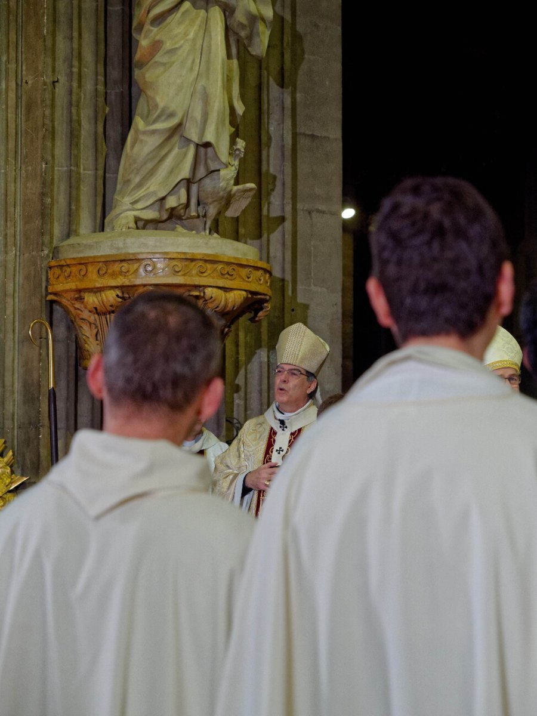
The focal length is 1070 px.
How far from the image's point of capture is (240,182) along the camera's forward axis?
22.3 feet

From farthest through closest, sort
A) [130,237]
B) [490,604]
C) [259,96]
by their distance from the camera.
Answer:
1. [259,96]
2. [130,237]
3. [490,604]

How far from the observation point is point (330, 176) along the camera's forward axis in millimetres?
7156

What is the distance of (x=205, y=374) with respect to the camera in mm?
1833

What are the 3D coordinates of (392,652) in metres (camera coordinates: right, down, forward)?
(0.19, 0.44, 1.60)

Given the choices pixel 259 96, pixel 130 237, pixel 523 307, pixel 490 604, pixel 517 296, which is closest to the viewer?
pixel 490 604

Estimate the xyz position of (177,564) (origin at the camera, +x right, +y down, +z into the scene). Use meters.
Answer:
(-0.15, 0.34, 1.78)

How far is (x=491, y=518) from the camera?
1.57 m

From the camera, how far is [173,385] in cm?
179

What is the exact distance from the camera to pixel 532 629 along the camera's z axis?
1601 mm

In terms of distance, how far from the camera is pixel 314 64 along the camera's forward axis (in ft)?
23.4

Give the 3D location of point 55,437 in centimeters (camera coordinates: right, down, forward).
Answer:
(-95, 35, 477)

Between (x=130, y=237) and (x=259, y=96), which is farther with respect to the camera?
(x=259, y=96)

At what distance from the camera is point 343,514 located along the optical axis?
1.60 meters

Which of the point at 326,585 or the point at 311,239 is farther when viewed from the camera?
the point at 311,239

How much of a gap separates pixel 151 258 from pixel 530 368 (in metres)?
2.83

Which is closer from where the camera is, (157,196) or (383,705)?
(383,705)

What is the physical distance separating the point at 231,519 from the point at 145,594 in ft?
0.63

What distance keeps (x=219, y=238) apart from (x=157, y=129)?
686 mm

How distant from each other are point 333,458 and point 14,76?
4679 millimetres

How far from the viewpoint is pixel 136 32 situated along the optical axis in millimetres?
5430

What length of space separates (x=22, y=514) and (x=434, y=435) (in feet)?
2.31

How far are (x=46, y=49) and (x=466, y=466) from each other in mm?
4774
